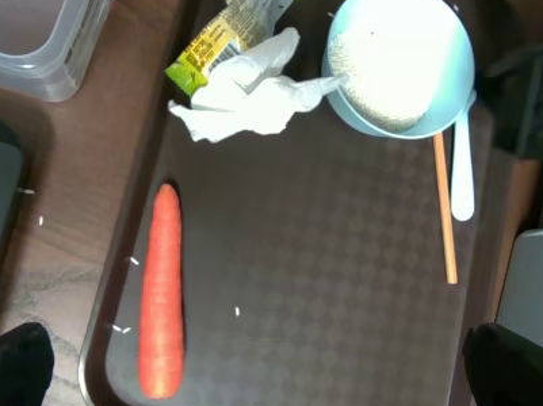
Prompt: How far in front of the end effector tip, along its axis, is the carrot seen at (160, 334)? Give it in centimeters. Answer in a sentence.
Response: The forward distance from the fingertips along the tool axis to the carrot seen at (160, 334) is 14.5 cm.

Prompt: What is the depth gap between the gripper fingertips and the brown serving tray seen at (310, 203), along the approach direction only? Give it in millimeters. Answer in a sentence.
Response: The forward offset of the brown serving tray seen at (310, 203) from the gripper's fingertips along the gripper's axis is 233 mm.

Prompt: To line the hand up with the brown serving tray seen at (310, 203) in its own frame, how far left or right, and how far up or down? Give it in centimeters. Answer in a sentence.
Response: The alignment correction needed for the brown serving tray seen at (310, 203) in the tool frame is 3.8 cm right and 8.7 cm down.

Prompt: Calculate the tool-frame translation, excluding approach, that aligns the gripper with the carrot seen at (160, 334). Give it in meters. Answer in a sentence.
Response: The in-plane displacement from the gripper axis to the carrot seen at (160, 334) amounts to 0.066 m left and 0.138 m down.

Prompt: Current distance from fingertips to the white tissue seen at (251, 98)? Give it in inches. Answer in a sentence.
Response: Measured from the fingertips, the white tissue seen at (251, 98) is 9.2 in away.

